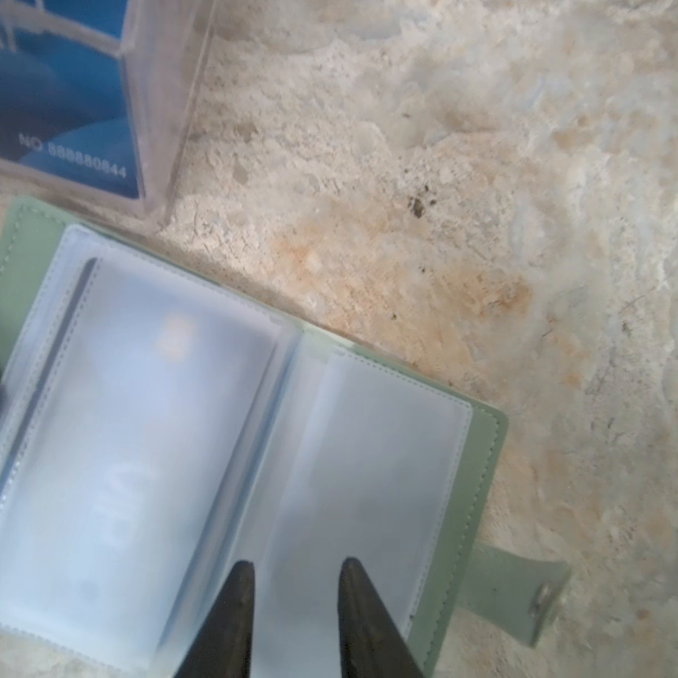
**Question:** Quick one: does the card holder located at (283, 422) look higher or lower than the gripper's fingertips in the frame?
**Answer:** higher

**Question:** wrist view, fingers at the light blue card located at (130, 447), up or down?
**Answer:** up

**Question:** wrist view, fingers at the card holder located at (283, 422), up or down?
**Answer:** up

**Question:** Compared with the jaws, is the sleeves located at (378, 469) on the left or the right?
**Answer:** right

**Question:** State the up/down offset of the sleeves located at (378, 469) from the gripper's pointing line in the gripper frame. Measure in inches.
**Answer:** 0.3 up

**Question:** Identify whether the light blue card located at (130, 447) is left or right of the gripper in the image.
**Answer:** left

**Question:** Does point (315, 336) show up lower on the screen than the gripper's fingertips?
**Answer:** no

